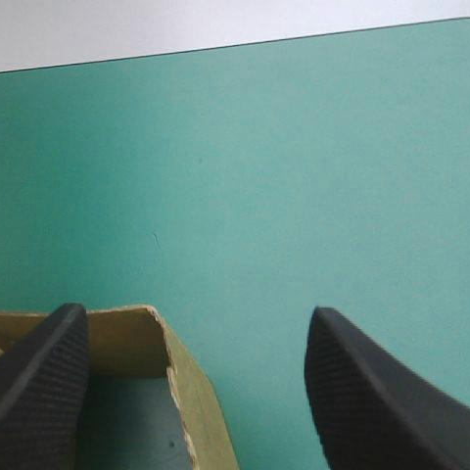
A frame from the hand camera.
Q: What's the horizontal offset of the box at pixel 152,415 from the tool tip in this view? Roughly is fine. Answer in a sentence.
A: Laterally, the box at pixel 152,415 lies away from the gripper tips by 3 cm to the left.
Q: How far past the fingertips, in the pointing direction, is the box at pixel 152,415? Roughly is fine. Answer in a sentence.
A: Looking down the gripper's axis, the fingertips are behind the box at pixel 152,415 by 20 cm.
